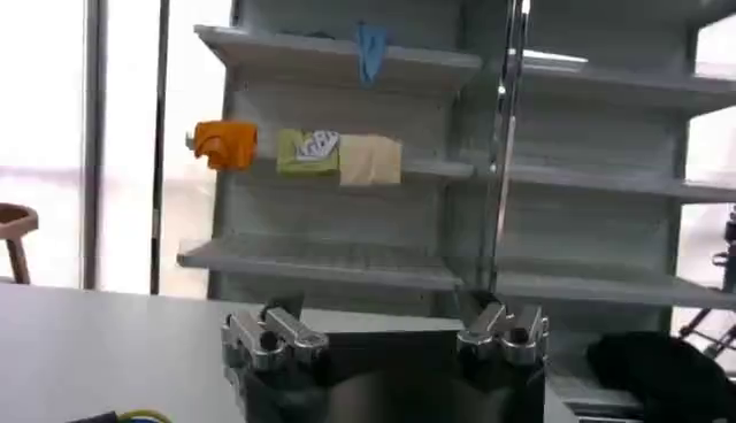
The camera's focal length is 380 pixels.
- sensor-to-point at <98, 316> distance: 0.53 m
- the point at <83, 308> camera distance: 0.56 m
- measured distance the point at <154, 107> to the point at <283, 220>: 0.83 m
- the point at <283, 220> or the point at <569, 89> in front: the point at <569, 89>
- front-most of the point at <154, 107>, the point at <132, 315>: the point at <132, 315>
- point-to-point distance the point at <132, 315>–the point at <83, 308>: 0.08 m
- depth reading for the point at <39, 177>: 1.73 m
